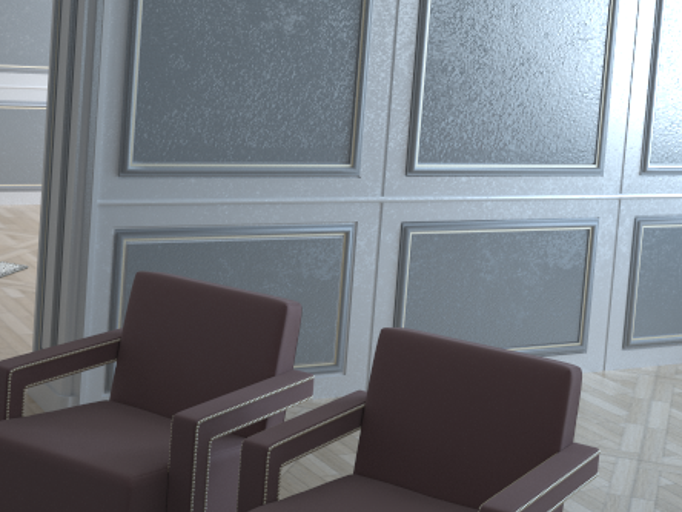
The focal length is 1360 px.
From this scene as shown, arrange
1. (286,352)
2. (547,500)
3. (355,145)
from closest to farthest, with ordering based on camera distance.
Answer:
(547,500)
(286,352)
(355,145)

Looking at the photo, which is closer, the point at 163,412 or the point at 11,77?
the point at 163,412

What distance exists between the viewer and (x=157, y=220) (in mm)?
4146

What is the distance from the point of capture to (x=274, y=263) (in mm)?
4370

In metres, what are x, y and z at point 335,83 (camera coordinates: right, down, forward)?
(-0.02, -0.55, 4.34)

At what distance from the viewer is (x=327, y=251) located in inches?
175

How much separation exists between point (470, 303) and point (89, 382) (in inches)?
54.0

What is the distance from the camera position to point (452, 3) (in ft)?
14.7

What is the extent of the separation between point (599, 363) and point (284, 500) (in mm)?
2653

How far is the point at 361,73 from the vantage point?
437 cm

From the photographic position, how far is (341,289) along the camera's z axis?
452 cm

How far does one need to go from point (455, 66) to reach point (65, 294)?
149cm

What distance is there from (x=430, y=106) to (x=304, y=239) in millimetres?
621

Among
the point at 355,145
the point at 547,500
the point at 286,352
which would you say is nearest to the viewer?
the point at 547,500

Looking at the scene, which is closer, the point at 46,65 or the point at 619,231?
the point at 619,231

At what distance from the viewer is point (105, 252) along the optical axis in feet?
13.4

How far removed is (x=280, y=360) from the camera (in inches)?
123

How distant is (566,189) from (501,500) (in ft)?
8.40

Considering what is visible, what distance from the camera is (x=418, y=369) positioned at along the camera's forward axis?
2910 millimetres

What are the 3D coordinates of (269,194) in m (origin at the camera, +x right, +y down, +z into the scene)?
(-0.22, -0.19, 4.31)

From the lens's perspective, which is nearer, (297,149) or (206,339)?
(206,339)

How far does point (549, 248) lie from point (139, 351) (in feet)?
6.66

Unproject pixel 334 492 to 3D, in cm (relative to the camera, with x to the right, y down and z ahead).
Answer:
(-1, 47, 278)
